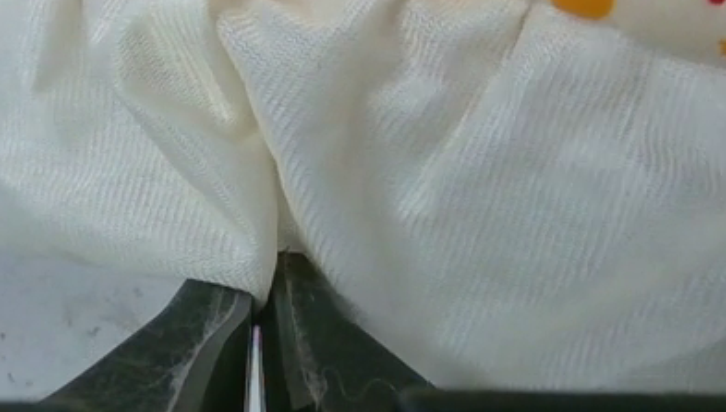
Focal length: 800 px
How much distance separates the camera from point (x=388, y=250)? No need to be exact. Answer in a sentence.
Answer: From the lens, point (x=388, y=250) is about 119 mm away.
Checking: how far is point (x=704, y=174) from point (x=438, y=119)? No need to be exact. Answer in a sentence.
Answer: Going straight from point (x=704, y=174) to point (x=438, y=119) covers 34 mm.
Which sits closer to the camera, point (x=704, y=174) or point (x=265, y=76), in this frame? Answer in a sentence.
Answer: Between point (x=704, y=174) and point (x=265, y=76), the one that comes first in depth is point (x=704, y=174).
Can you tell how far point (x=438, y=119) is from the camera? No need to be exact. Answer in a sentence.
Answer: Relative to the camera, point (x=438, y=119) sits at a depth of 112 mm.
